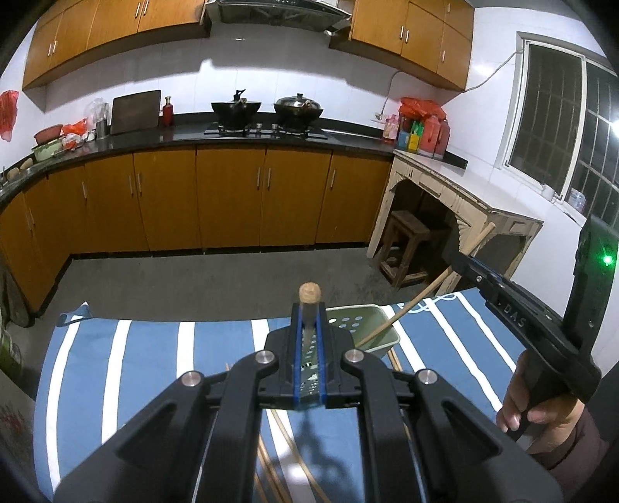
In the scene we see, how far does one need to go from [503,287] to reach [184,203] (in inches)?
55.29

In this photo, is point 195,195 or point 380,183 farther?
point 380,183

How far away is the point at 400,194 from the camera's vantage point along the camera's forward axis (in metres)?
1.478

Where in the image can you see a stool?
(406, 248)

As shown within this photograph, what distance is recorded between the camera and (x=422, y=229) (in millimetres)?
1234

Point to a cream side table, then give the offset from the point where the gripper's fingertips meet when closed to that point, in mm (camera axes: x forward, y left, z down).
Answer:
(464, 201), offset (710, -666, -250)

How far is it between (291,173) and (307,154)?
0.463 ft

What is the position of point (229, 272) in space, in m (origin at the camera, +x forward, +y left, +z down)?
(1.371, 0.474, 0.119)

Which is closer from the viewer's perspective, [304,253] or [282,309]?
[282,309]

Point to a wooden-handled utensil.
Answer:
(310, 293)

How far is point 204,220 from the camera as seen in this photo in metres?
1.313

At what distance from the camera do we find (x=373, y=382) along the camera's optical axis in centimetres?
6.3

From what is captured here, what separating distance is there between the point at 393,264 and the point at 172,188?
4.843 ft

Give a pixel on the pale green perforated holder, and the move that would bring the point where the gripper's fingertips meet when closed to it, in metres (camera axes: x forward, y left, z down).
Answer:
(364,329), offset (0.163, -0.073, 0.066)

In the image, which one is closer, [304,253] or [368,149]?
[368,149]

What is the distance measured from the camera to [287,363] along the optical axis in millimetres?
75

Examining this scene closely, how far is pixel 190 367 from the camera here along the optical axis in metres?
0.302

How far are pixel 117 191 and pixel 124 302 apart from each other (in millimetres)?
634

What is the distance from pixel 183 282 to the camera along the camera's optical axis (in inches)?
48.47

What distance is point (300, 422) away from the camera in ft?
0.879

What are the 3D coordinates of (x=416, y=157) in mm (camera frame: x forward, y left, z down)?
(1238, -641, -568)
